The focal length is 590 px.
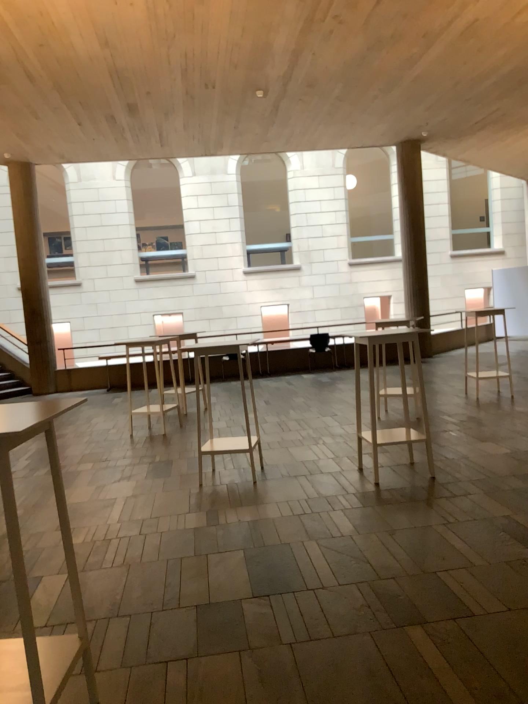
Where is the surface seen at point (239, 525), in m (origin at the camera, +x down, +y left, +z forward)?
(1.18, 0.17, 3.95)

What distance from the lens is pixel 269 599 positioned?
115 inches

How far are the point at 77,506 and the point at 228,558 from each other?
1.68 metres

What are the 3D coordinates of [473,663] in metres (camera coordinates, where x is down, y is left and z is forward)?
(1.23, -0.82, 2.32)

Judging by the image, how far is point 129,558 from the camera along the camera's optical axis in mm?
3570

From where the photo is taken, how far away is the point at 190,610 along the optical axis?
288cm

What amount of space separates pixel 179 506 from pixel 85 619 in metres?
1.61

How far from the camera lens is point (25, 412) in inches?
75.9

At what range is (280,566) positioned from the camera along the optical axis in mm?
3289

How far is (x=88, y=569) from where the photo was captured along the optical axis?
3.46 meters

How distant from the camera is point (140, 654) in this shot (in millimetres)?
2549

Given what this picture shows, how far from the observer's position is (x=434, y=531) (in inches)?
141

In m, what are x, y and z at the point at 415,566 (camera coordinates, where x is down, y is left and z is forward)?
(1.16, -0.80, 3.15)

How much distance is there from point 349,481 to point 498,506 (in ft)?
3.84

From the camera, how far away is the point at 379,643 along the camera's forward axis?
2490 millimetres
